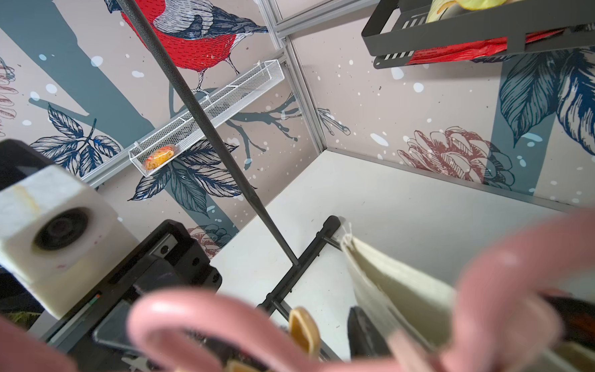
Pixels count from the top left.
Estimate depth: the spot at pixel (123,304). Answer in meters.

approx. 0.123 m

Identify whichever of the spot at pixel (527,60) and the spot at pixel (519,201) lies farther from the camera.

the spot at pixel (519,201)

Estimate how far the spot at pixel (78,168) lies from the spot at pixel (95,292) in the physical scene. Answer in meters.

approx. 0.574 m

The spot at pixel (428,76) is how far from the camera? Answer in meters.

approx. 0.516 m

What depth does the camera see the spot at pixel (78,168) at? Answer in meters.

approx. 0.525 m

